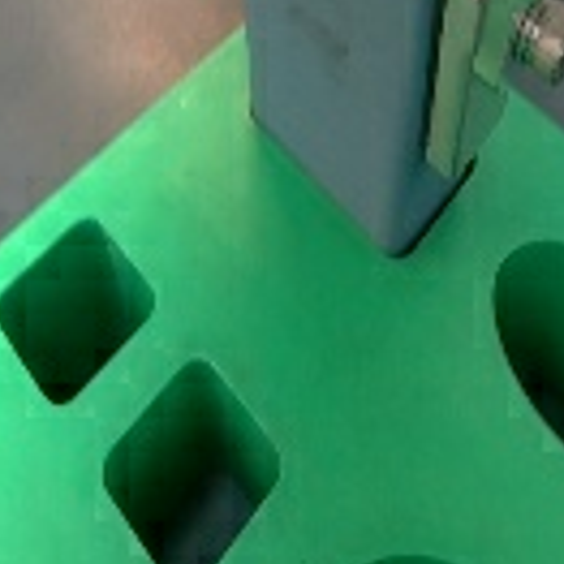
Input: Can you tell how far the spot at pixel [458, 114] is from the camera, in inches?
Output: 4.7 inches
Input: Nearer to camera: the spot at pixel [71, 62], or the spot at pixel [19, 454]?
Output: the spot at pixel [19, 454]
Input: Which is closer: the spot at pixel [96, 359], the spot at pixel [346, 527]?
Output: the spot at pixel [346, 527]
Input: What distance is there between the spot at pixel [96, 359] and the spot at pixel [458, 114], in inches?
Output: 4.6 inches
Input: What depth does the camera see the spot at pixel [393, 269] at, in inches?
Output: 6.0 inches
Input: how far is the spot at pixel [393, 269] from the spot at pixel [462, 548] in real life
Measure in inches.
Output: 1.9 inches
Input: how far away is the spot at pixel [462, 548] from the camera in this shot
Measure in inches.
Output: 5.1 inches
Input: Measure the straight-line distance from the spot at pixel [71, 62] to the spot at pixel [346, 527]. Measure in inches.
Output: 6.8 inches
